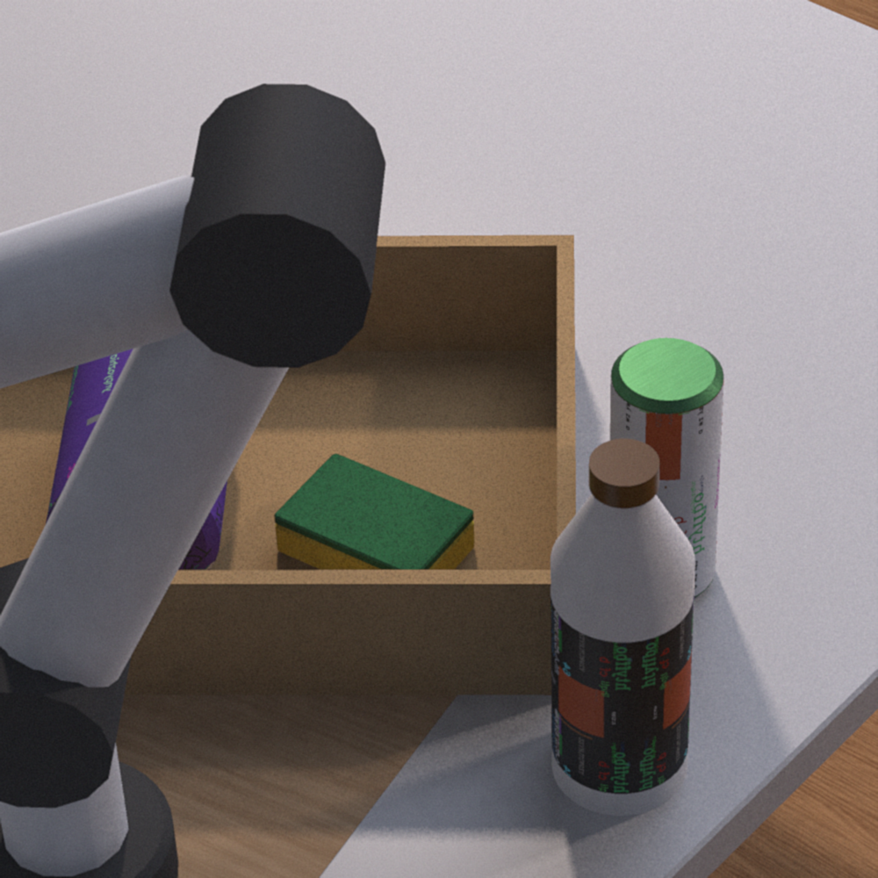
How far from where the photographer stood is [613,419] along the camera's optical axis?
1418mm

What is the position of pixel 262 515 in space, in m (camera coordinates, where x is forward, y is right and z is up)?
(1.531, -0.090, -0.039)

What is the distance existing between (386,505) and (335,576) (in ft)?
0.36

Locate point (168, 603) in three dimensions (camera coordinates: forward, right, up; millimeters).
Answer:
(1402, -126, -77)

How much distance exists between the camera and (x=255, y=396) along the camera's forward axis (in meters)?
1.13

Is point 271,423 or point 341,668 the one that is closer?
point 341,668

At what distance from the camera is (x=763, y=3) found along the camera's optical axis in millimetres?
1867

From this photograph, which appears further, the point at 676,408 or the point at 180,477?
the point at 676,408

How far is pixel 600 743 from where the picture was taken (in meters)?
1.35

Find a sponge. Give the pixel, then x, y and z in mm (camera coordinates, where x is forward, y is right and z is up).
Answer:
(371,522), at (1487, -33, -42)

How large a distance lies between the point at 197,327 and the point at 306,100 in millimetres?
93

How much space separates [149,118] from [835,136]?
40.7 centimetres

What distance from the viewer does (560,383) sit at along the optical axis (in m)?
1.49

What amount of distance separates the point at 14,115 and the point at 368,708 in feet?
1.76

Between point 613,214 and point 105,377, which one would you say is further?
point 613,214

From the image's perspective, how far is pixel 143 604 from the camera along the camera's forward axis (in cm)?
121.0

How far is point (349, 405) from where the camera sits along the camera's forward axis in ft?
5.22

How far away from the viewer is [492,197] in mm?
1728
